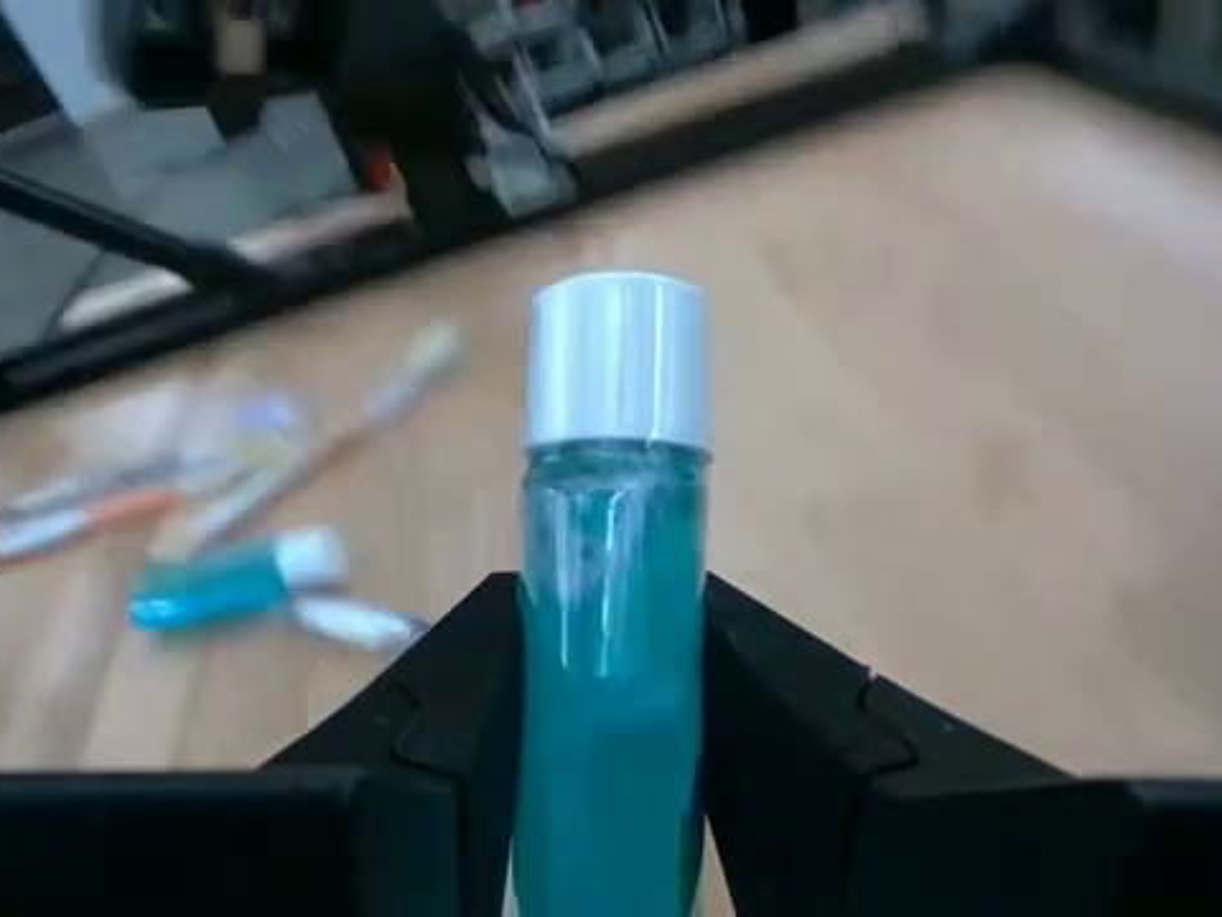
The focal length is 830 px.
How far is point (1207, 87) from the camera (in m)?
0.39
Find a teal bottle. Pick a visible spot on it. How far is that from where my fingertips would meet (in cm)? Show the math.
Where the fingertips would meet: at (595, 602), depth ≈ 10.9 cm
Teal bottle: at (609, 813), depth ≈ 7.9 cm
Forward = object depth - fingertip depth = 7.9 - 10.9 = -3.0 cm
Right of the fingertips ≈ -0.1 cm
Down from the fingertips ≈ 1.5 cm
Total distance = √(forward² + right² + down²) = √((-3.0)² + (-0.1)² + 1.5²) = 3.4 cm
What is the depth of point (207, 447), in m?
0.45
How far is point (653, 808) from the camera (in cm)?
8.0
